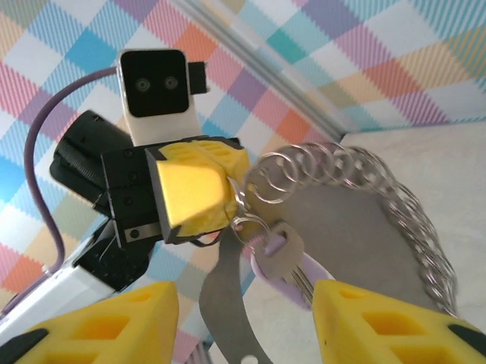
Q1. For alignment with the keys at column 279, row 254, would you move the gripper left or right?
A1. Right, I think.

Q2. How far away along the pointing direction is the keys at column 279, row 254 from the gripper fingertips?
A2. Estimated 36 mm.

